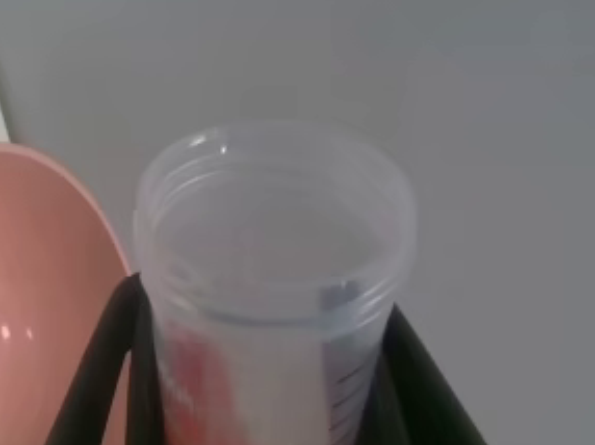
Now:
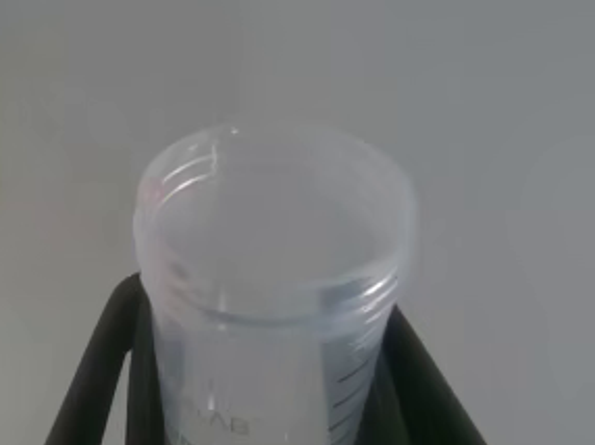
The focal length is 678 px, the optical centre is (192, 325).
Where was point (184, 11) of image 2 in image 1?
[422, 15]
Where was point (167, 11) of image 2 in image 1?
[406, 17]
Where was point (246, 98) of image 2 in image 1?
[484, 92]
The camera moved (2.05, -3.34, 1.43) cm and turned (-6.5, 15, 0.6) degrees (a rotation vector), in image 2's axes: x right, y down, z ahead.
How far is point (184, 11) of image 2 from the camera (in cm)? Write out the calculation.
In image 1: (422, 15)
Lens distortion: small
With the camera's turn undone = (422, 15) rotated by (6.5, -15, -0.6) degrees = (240, -66)
Disparity in y = -66 − 11 = -77 px
Pixels from centre = -66 − 325 = -391 px
Depth = (focal length × move down − pixels from centre × move ahead) / disparity = (678 × (-3.34) − (-391) × 1.43) / (-77) = (-2264.52 − (-559.13)) / (-77) = -1705.39 / (-77) = 22.1 cm
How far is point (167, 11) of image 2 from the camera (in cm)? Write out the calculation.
In image 1: (406, 17)
Lens distortion: small
With the camera's turn undone = (406, 17) rotated by (6.5, -15, -0.6) degrees = (225, -65)
Disparity in y = -65 − 11 = -76 px
Pixels from centre = -65 − 325 = -390 px
Depth = (focal length × move down − pixels from centre × move ahead) / disparity = (678 × (-3.34) − (-390) × 1.43) / (-76) = (-2264.52 − (-557.7)) / (-76) = -1706.82 / (-76) = 22.5 cm
